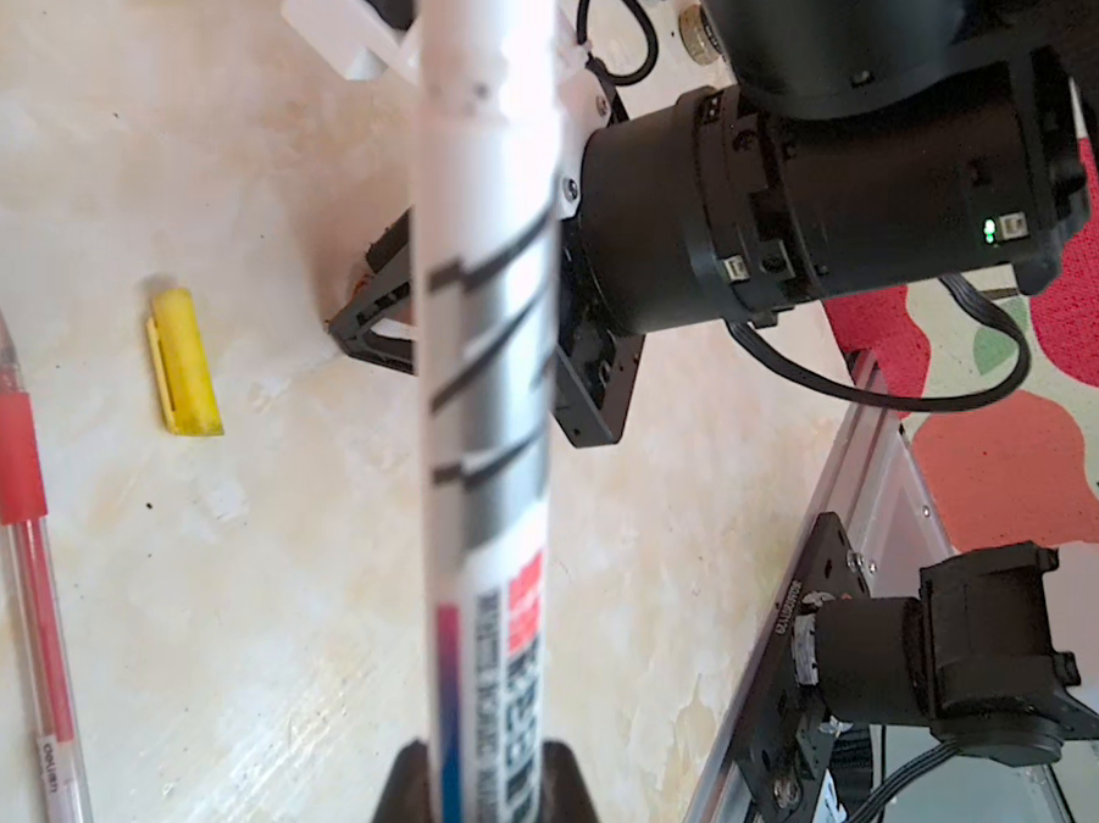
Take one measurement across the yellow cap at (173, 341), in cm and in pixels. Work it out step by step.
Real size ≈ 4.1 cm
Edge pixels: (161, 287), (195, 436)
Apparent size = √((195 - 161)² + (436 - 287)²) = 153 px
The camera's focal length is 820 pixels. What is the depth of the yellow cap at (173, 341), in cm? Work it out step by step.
Distance = focal length · real size / apparent size = 820 · 4.1 / 153 = 22.0 cm
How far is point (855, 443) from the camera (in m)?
0.625
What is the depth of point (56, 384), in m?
0.218
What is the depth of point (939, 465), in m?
0.718
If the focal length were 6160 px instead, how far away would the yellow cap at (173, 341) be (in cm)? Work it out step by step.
Distance = focal length · real size / apparent size = 6160 · 4.1 / 153 = 165.1 cm
